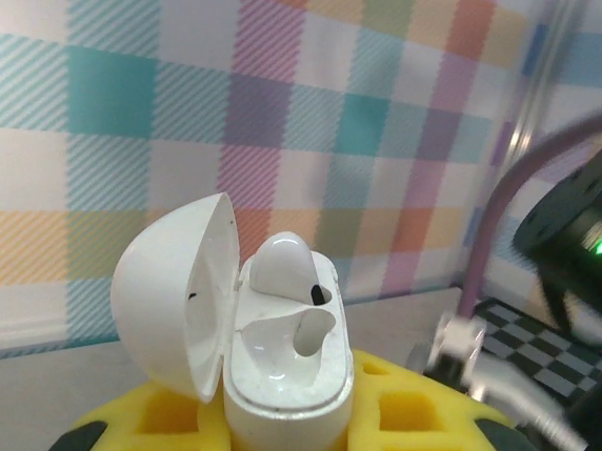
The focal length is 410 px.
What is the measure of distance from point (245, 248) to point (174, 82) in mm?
246

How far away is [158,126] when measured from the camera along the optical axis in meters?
0.471

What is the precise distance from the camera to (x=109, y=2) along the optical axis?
40.3cm

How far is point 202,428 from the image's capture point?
2.36 inches

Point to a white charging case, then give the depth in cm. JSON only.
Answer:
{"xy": [286, 388], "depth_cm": 5.8}

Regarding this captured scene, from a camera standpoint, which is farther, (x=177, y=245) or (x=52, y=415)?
(x=52, y=415)

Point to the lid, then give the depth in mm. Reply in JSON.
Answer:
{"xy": [171, 293], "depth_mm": 55}

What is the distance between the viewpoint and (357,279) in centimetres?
74.4

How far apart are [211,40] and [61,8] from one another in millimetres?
152

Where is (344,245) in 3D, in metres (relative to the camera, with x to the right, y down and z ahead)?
(0.073, 0.033, 0.698)

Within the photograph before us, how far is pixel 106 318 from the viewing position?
52.0 centimetres

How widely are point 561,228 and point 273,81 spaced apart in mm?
424

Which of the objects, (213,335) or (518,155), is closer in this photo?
(213,335)

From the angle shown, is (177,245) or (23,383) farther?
(23,383)

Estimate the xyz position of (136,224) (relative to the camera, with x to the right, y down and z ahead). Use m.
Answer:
(-0.202, -0.001, 0.498)

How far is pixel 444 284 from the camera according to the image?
90.5cm

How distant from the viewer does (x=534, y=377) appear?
54.4cm

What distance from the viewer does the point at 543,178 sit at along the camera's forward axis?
31.61 inches

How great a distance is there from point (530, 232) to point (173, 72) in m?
0.405
